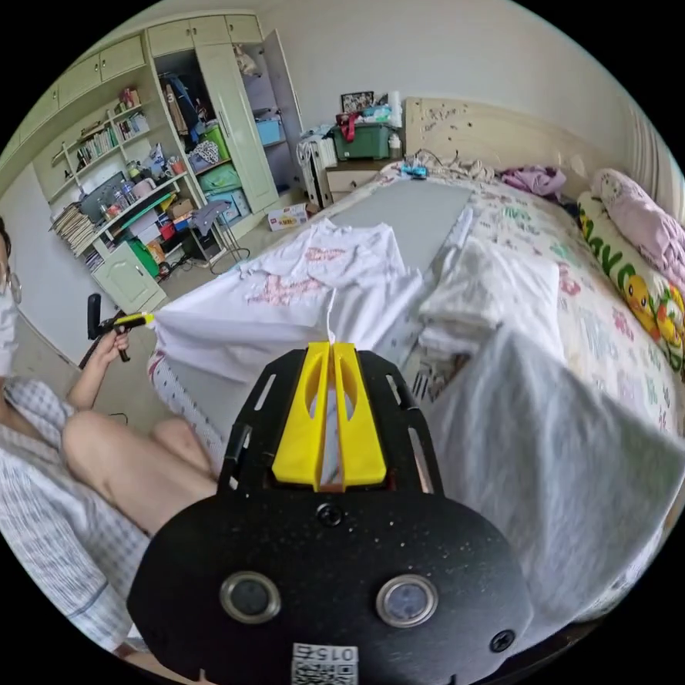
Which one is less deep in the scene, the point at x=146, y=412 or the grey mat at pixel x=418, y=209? The grey mat at pixel x=418, y=209 is the nearer one.
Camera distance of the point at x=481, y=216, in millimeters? Its depth is about 701 mm.
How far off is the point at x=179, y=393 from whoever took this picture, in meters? Its depth is about 0.382 m.
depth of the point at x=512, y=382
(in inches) The camera is 7.0 in from the point at x=512, y=382.
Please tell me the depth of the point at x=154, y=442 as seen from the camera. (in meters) The depth is 0.290 m.
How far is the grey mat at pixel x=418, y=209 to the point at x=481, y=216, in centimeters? That's roughly 27.7 cm.
